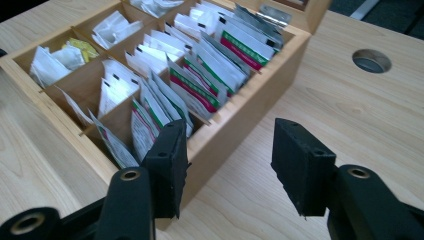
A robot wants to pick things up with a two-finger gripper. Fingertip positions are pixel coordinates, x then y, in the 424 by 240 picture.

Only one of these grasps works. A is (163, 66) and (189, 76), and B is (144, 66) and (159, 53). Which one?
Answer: A

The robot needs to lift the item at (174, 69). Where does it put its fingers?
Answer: [[150, 64], [203, 79]]

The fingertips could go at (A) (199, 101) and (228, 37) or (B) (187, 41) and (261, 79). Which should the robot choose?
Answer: B

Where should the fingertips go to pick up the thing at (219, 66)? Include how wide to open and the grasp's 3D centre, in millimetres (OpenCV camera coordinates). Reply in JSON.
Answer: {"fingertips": [[186, 44], [251, 92]], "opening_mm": 87, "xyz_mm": [4, -49, 197]}

